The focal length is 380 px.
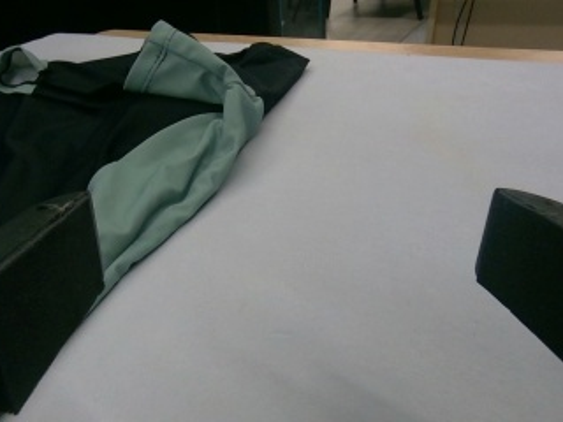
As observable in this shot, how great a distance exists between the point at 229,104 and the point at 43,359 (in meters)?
0.20

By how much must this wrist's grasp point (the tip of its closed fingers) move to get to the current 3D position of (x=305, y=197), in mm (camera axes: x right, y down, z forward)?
(11, -14, 111)

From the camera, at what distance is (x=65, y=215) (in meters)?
0.07

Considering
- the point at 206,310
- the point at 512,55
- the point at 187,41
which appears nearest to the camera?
the point at 206,310

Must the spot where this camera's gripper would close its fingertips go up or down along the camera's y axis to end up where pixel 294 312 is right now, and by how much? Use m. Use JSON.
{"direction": "down", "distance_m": 0.036}

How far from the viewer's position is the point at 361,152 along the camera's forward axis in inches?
10.10

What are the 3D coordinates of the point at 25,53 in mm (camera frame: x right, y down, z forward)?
(-212, -131, 303)

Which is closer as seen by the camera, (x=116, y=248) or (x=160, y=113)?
(x=116, y=248)

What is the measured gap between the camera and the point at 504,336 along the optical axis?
5.70 inches

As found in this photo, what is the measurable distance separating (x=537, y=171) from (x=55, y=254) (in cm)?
24.4

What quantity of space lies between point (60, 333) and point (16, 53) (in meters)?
0.34

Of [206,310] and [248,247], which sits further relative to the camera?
[248,247]

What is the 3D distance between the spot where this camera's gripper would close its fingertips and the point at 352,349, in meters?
0.06

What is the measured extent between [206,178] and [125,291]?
3.19 inches

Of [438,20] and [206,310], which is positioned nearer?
[206,310]

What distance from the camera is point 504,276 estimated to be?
0.09 m

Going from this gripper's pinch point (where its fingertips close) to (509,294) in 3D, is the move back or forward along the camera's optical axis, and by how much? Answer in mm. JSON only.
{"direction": "back", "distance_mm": 27}

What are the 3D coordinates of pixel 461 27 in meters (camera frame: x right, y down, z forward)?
(0.627, -0.642, 1.360)

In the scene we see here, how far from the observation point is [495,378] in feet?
0.44

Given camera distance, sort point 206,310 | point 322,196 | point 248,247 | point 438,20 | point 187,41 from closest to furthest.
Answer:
point 206,310
point 248,247
point 322,196
point 187,41
point 438,20

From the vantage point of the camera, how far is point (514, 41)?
4.270 feet

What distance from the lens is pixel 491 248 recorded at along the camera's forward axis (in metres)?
0.09

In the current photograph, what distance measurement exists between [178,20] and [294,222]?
1.30m

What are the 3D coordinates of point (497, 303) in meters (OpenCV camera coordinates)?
(0.086, 0.037, 0.157)

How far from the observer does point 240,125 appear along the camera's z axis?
0.25 metres

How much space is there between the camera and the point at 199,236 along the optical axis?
20.4cm

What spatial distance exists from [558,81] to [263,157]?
0.805ft
